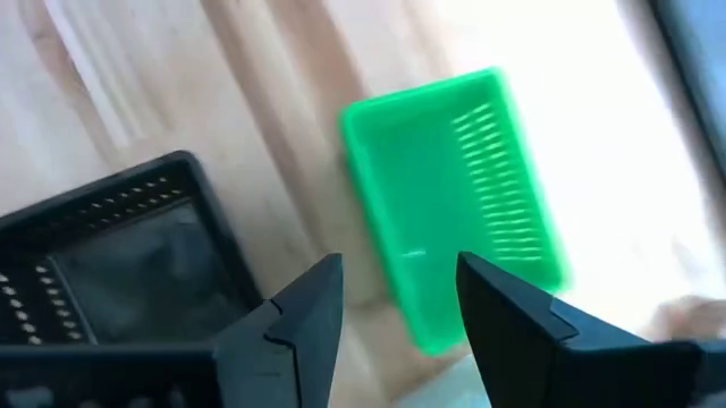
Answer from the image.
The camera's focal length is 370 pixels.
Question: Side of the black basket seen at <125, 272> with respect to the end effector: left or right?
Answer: Left

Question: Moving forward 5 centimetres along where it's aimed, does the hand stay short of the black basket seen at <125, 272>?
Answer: Yes

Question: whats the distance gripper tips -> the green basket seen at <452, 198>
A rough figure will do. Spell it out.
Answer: Twenty centimetres

